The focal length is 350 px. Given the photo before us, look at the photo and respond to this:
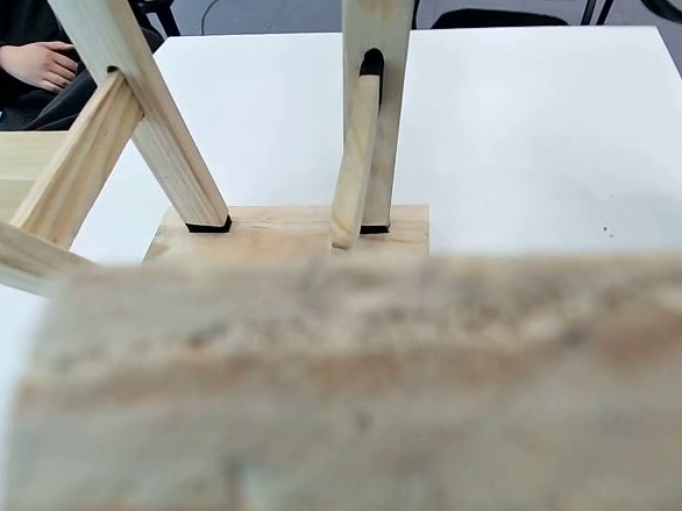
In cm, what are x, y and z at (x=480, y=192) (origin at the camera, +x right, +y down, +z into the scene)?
(12.7, -5.7, 32.4)

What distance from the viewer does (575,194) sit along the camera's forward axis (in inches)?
12.20

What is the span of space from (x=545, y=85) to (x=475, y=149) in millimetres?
129

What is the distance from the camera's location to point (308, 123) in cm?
41.0

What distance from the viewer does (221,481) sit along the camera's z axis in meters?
0.044

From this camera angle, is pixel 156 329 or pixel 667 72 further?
pixel 667 72

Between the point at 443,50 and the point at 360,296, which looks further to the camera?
the point at 443,50

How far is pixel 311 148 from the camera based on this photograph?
1.271 ft

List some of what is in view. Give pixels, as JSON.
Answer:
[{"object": "board", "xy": [291, 222]}]

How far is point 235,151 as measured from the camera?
39.8 centimetres

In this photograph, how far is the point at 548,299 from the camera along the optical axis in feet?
0.241

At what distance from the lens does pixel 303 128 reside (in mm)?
407

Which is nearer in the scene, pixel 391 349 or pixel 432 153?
pixel 391 349

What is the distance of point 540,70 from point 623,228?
0.751ft

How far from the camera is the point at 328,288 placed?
0.075 m

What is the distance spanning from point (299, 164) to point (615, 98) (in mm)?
337

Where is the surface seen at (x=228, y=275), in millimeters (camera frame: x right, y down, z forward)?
(-25, 5, 79)

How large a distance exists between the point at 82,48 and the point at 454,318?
22.5cm
